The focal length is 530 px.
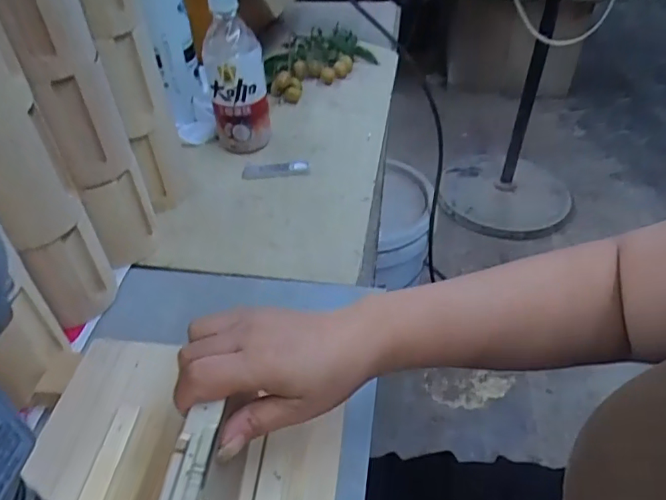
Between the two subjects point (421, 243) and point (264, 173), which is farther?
point (421, 243)

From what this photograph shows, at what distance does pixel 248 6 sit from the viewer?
750 millimetres

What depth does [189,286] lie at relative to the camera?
51.6cm

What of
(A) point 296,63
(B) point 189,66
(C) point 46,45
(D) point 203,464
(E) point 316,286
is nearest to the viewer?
(D) point 203,464

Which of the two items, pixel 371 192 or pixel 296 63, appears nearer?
pixel 371 192

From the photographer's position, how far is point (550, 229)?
154.4 centimetres

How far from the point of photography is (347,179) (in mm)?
613

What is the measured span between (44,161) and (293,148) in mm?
314

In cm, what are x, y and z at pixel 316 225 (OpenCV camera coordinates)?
(-1.7, -2.7, 56.2)

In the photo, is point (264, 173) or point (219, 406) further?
point (264, 173)

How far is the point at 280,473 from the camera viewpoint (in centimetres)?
32.9

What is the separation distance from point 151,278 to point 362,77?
45.5 cm

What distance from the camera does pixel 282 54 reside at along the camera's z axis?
2.597 feet

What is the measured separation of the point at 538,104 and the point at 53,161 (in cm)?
168.9

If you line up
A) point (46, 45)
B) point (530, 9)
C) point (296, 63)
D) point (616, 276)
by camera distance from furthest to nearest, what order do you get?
point (530, 9), point (296, 63), point (46, 45), point (616, 276)

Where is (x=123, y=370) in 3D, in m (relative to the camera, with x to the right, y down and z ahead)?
(-0.160, 0.091, 0.400)

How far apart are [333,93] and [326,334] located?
511 millimetres

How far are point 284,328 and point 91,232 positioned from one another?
25.1 cm

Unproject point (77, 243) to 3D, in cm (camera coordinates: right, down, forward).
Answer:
(-21.5, -0.6, 44.3)

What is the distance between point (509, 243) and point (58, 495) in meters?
1.377

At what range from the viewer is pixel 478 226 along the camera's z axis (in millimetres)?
1542

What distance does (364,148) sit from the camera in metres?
0.672

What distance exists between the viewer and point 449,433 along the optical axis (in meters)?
1.108
